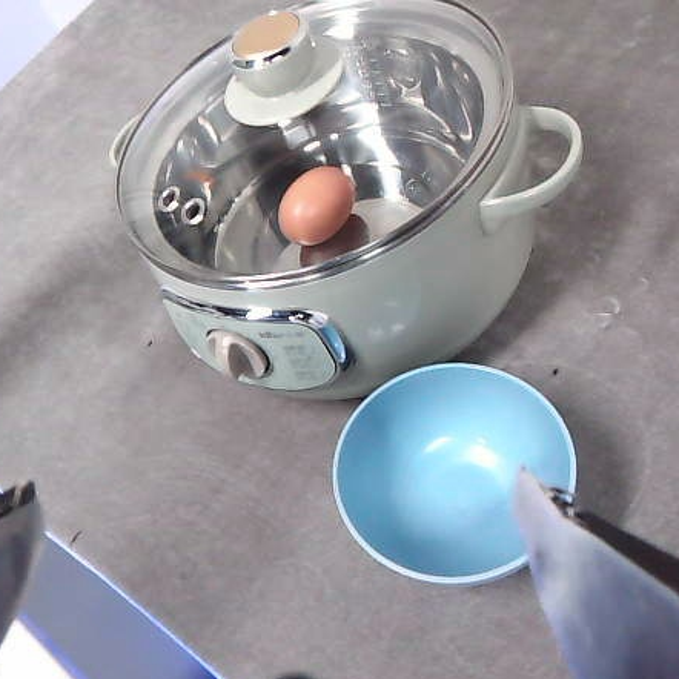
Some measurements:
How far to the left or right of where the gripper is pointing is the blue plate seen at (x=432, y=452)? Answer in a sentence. To line the gripper up with the blue plate seen at (x=432, y=452), it needs to move 8.6 cm to the right.
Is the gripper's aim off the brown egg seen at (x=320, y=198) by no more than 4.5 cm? yes
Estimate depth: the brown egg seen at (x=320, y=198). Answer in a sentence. The brown egg seen at (x=320, y=198) lies at roughly 44.0 cm from the camera.
